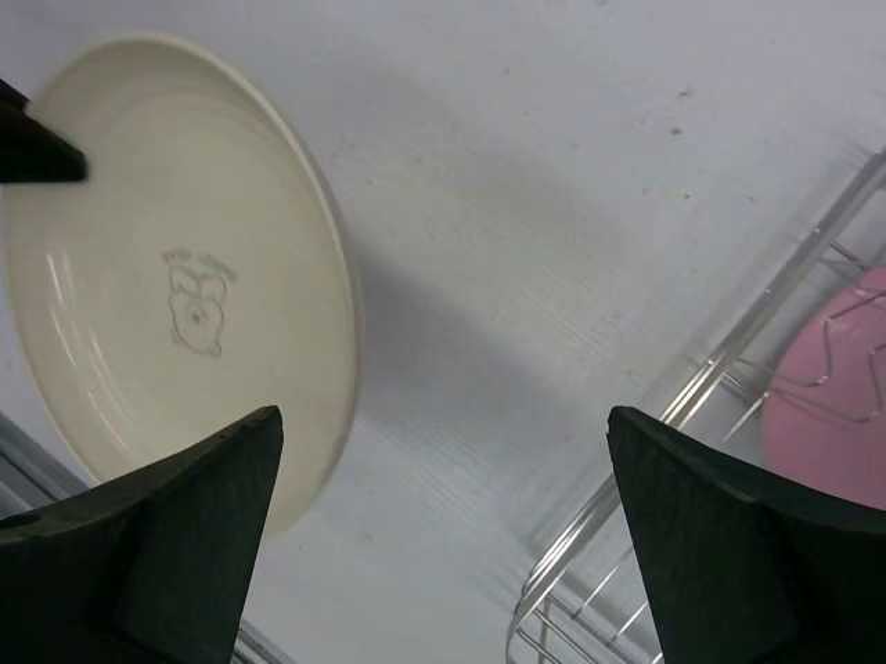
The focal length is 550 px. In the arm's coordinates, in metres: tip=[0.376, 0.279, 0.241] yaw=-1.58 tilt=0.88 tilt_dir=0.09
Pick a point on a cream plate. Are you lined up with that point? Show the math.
Cream plate: pixel (168, 264)
Spot straight below the gripper: (485, 378)
Offset right in the picture ≈ -0.131 m
Offset up in the picture ≈ 0.059 m
Picture right, in the arm's axes = (cos(yaw), sin(yaw)) = (cos(-1.58), sin(-1.58)) = (-0.009, -1.000)
Picture up, in the arm's axes = (-sin(yaw), cos(yaw)) = (1.000, -0.009)
Move = offset right × picture right + offset up × picture up = -0.131 × (-0.009, -1.000) + 0.059 × (1.000, -0.009) = (0.060, 0.130) m
New position = tip + move = (0.376, 0.279) + (0.060, 0.130) = (0.436, 0.409) m
Distance to move = √(0.060² + 0.130²) = 0.143 m
Lined up (within 0.02 m)? 0.143 ≥ 0.02, so no
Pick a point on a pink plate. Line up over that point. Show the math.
Pink plate: pixel (831, 401)
Spot straight below the gripper: (485, 378)
Offset right in the picture ≈ 0.213 m
Offset up in the picture ≈ -0.014 m
Picture right, in the arm's axes = (cos(yaw), sin(yaw)) = (cos(-1.58), sin(-1.58)) = (-0.009, -1.000)
Picture up, in the arm's axes = (-sin(yaw), cos(yaw)) = (1.000, -0.009)
Move = offset right × picture right + offset up × picture up = 0.213 × (-0.009, -1.000) + (-0.014) × (1.000, -0.009) = (-0.016, -0.213) m
New position = tip + move = (0.376, 0.279) + (-0.016, -0.213) = (0.360, 0.066) m
Distance to move = √((-0.016)² + (-0.213)²) = 0.214 m
Already lined up (within 0.02 m)? 0.214 ≥ 0.02, so no
